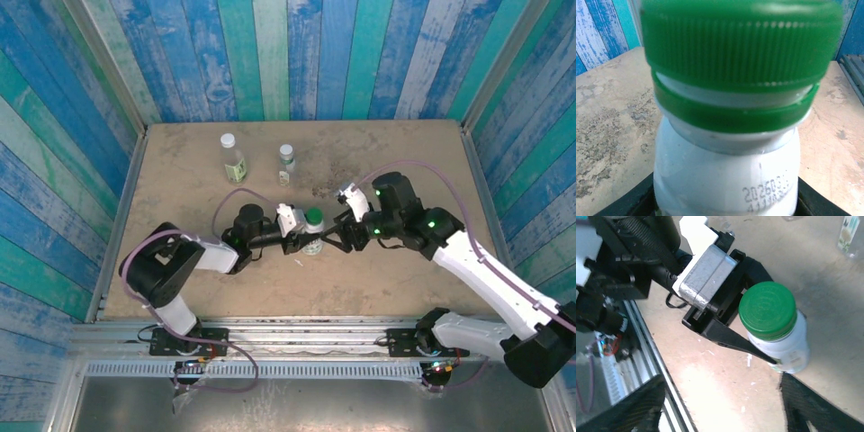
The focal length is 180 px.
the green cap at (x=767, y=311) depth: 11.7 cm
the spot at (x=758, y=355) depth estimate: 17.3 cm
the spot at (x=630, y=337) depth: 43.5 cm
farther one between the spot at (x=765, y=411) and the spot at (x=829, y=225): the spot at (x=829, y=225)
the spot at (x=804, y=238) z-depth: 36.9 cm
